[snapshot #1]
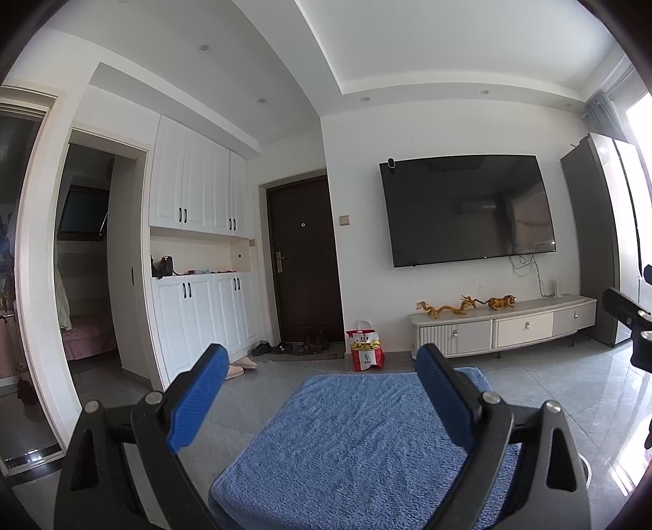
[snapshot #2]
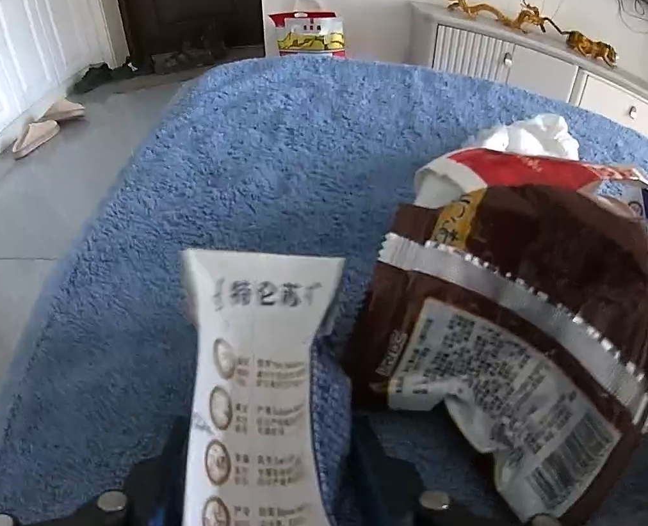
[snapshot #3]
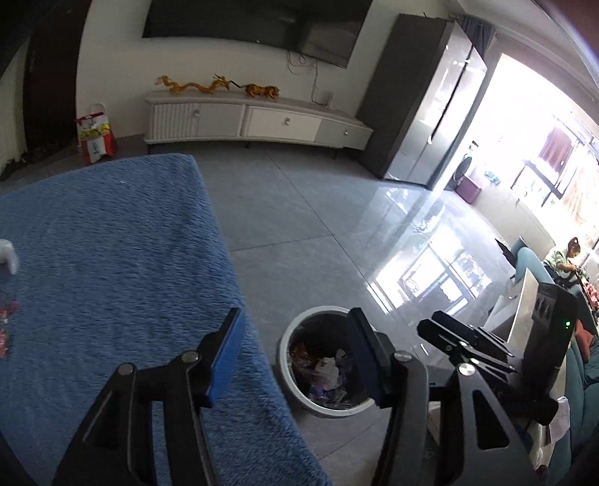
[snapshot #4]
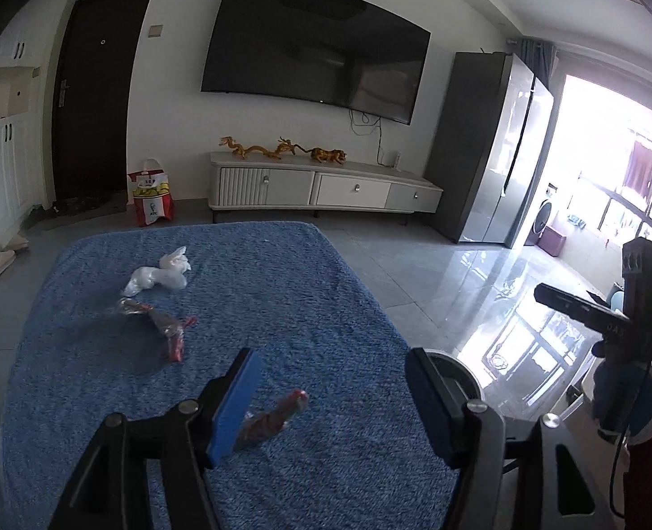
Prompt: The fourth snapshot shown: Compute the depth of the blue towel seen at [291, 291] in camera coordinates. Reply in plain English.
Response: The estimated depth of the blue towel seen at [291, 291] from the camera is 0.43 m.

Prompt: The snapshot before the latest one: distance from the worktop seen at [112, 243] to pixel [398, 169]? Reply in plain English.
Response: Straight-line distance, the worktop seen at [112, 243] to pixel [398, 169]: 2.14 m.

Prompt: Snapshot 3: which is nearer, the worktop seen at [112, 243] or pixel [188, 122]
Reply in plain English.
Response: The nearer to the camera, of the worktop seen at [112, 243] and pixel [188, 122], is the worktop seen at [112, 243].

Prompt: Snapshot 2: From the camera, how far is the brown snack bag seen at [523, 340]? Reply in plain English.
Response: The camera sees the brown snack bag seen at [523, 340] at a depth of 0.11 m.

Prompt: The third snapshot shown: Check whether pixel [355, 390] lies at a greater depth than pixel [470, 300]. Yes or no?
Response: No.

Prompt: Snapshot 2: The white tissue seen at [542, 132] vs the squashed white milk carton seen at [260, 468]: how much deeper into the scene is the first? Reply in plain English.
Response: The white tissue seen at [542, 132] is more remote from the camera than the squashed white milk carton seen at [260, 468] by 0.16 m.

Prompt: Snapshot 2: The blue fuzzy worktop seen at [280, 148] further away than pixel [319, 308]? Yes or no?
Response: Yes.

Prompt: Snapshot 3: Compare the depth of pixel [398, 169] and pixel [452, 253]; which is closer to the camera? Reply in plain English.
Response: Out of pixel [398, 169] and pixel [452, 253], closest to the camera is pixel [452, 253].

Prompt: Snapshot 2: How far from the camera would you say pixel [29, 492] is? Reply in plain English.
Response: The distance from the camera to pixel [29, 492] is 0.09 m.

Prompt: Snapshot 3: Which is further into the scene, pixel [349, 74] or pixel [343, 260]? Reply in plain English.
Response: Between pixel [343, 260] and pixel [349, 74], the one that lies farther from the camera is pixel [349, 74].

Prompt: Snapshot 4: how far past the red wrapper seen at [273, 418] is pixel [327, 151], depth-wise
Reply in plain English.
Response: The offset in depth of pixel [327, 151] relative to the red wrapper seen at [273, 418] is 1.55 m.

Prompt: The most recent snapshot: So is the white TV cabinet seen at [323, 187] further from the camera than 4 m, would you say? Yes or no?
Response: No.

